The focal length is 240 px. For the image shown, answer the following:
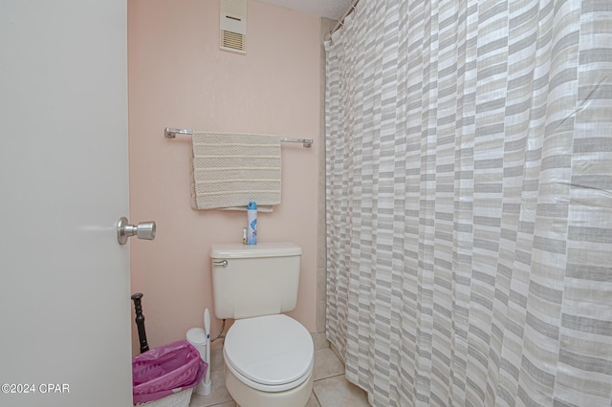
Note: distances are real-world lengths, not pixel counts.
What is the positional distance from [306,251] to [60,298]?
1.29 meters

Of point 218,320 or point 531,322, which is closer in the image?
point 531,322

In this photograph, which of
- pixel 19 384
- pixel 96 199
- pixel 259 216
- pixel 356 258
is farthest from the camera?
pixel 259 216

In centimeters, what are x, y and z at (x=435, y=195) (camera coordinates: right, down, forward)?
(44, -3, 82)

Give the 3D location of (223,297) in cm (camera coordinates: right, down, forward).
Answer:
(-41, 46, 120)

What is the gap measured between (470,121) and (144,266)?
1558mm

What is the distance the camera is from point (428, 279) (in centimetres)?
84

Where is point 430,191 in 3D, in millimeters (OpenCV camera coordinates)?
(429, -41, 839)

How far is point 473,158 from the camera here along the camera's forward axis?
69cm

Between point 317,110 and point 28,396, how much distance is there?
1.59 metres

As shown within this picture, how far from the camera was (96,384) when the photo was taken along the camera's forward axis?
1.48 ft

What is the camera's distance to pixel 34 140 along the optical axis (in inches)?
12.1

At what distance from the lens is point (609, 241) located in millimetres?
438

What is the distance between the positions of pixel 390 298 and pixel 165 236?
1.18m

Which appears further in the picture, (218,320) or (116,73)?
(218,320)

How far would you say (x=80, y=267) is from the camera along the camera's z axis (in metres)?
0.41

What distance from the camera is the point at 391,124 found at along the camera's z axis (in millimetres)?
1028

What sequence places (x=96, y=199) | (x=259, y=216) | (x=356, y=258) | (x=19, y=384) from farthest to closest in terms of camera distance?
(x=259, y=216) → (x=356, y=258) → (x=96, y=199) → (x=19, y=384)

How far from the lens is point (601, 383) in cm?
44

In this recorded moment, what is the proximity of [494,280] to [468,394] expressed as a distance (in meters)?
0.35

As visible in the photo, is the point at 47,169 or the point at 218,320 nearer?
the point at 47,169

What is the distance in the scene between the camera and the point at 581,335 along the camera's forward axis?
447 millimetres

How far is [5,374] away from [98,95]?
17.5 inches
